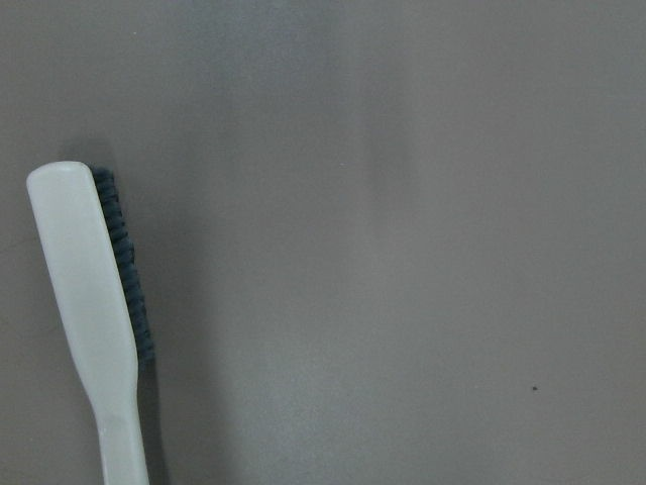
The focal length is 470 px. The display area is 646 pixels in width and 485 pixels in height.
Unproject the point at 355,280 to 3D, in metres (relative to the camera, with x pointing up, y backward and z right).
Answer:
(-0.030, -0.350, 0.024)

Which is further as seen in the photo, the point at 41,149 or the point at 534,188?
the point at 534,188

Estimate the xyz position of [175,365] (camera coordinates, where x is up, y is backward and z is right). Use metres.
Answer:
(-0.090, -0.340, -0.109)

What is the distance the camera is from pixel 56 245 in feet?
0.92

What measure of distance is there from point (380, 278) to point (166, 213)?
164 mm

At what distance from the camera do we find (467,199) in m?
0.36

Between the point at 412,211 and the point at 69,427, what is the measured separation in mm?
295

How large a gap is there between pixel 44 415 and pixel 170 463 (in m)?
0.10

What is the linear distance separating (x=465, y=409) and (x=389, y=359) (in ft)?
0.24

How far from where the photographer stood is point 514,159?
0.36 m

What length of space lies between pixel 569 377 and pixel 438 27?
0.946ft

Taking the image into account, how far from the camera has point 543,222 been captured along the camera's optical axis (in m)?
0.36

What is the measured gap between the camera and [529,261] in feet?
1.19

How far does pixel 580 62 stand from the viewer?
361mm

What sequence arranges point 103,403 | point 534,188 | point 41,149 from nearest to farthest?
point 103,403 < point 41,149 < point 534,188

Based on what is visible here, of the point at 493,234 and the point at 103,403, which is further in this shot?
the point at 493,234

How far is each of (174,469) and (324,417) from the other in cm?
11.6

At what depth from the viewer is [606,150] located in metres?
0.36

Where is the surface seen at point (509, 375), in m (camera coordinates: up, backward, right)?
(-0.104, -0.362, 0.143)

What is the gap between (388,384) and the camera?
35.4cm

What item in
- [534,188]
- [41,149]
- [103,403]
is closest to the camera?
[103,403]

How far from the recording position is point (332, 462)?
0.35 meters

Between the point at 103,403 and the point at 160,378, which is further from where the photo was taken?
the point at 160,378
